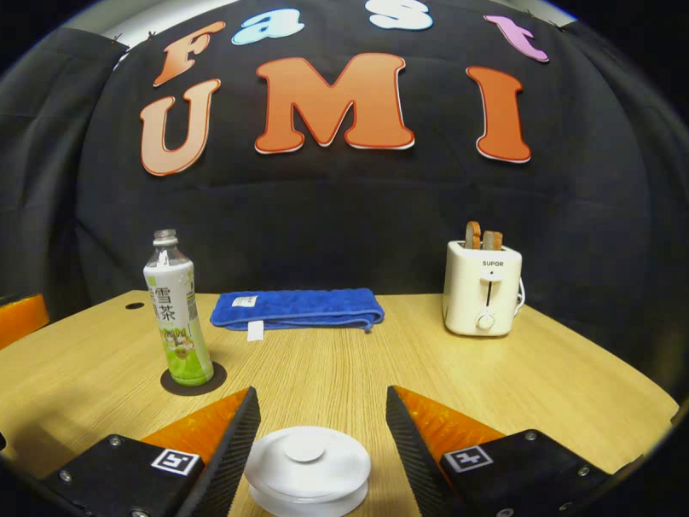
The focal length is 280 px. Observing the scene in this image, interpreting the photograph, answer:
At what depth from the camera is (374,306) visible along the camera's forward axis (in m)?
0.56

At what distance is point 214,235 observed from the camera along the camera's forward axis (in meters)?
0.66

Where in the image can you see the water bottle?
[177, 312]

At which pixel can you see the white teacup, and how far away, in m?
[308,474], 0.113 m

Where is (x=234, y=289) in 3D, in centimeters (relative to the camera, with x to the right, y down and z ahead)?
(-30.4, 9.6, 70.5)

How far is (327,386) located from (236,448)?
0.775ft

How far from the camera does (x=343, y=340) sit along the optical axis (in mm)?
447

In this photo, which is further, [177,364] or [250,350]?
[250,350]

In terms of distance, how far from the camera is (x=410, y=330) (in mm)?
483

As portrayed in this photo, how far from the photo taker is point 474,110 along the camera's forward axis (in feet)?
1.78

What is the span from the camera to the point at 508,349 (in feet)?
1.22

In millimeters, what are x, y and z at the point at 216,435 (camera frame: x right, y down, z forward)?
(-52, 84, 82)

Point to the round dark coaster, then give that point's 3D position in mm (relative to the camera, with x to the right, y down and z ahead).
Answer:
[193, 390], at (-183, 184, 260)

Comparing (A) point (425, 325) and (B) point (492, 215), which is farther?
(B) point (492, 215)

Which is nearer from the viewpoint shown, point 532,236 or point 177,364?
point 177,364

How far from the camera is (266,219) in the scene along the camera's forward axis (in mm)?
652

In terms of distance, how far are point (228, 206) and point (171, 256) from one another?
0.43m

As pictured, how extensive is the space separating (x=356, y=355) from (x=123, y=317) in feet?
1.82

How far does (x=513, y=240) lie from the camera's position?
61.6 centimetres

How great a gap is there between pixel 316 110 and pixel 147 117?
0.53 meters
